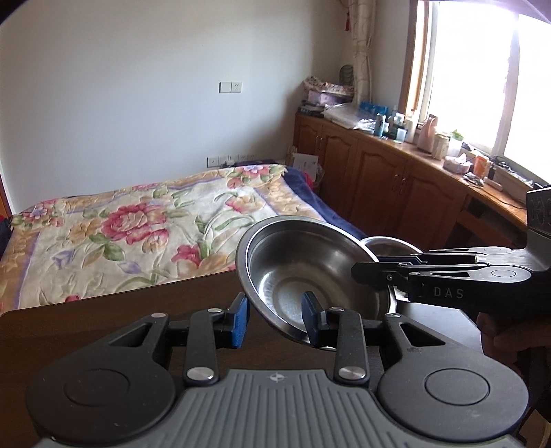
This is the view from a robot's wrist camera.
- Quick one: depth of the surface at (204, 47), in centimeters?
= 138.6
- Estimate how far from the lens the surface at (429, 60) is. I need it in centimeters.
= 124.6
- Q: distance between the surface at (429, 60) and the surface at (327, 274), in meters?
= 1.946
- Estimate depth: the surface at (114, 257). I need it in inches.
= 27.7
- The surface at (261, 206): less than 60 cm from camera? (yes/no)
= No.
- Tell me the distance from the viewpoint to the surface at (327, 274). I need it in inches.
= 8.8
